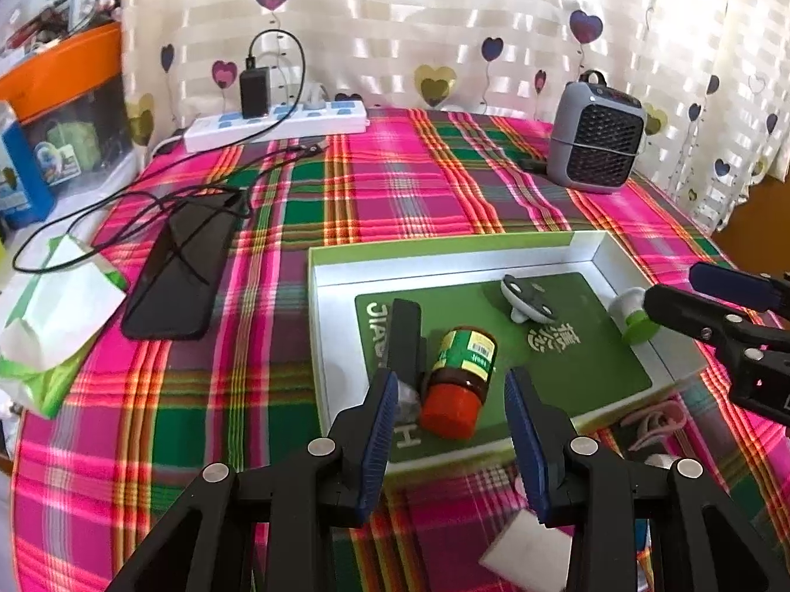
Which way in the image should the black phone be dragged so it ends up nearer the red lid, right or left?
right

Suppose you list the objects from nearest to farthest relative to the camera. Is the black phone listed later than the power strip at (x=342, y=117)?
no

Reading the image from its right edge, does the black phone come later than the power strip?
yes

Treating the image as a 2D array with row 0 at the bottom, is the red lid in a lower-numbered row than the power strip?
yes

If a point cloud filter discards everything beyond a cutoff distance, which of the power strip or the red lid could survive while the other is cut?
the red lid

